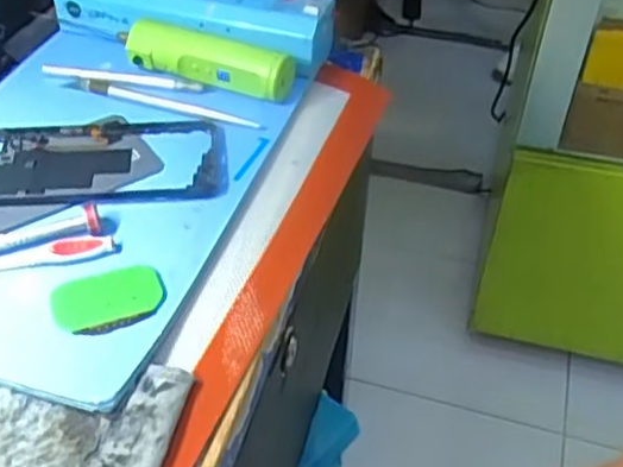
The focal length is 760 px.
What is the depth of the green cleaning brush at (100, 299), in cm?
40.0
